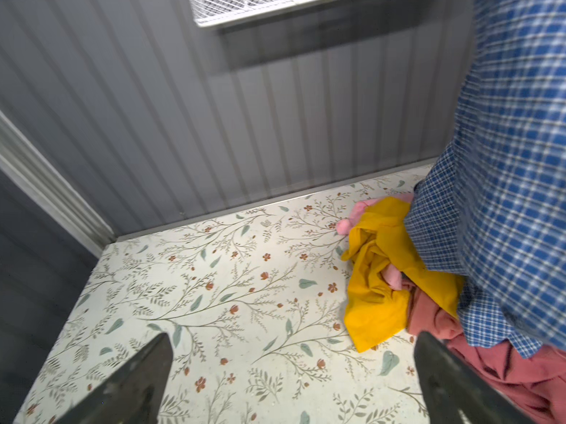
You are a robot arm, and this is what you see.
Compared with panning right, does panning the camera left carry more or less chance of the red garment located at [561, 388] blocking the middle of the view? Answer: less
To tow the cloth located at [522, 218] further from the centre of the photo, which side of it should the rope be tied to, left or right? Answer: right
